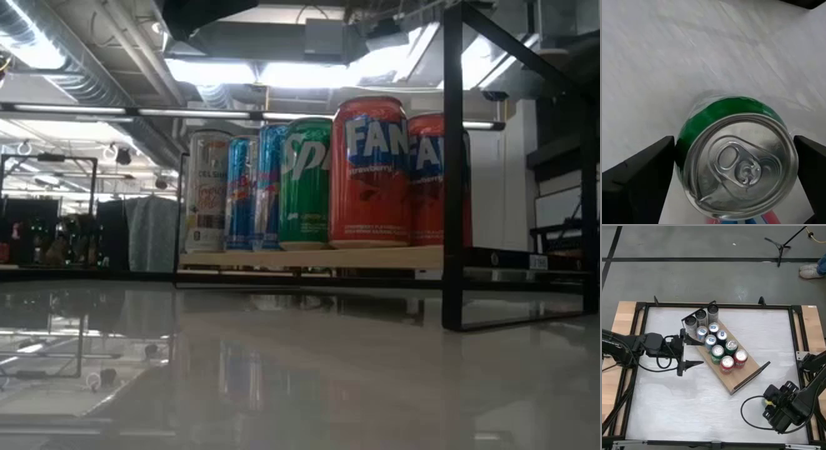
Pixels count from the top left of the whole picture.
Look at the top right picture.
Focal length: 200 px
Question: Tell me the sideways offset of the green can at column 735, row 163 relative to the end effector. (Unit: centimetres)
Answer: 0.2 centimetres to the left

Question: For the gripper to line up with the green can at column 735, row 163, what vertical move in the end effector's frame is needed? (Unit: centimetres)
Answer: 0.2 centimetres down

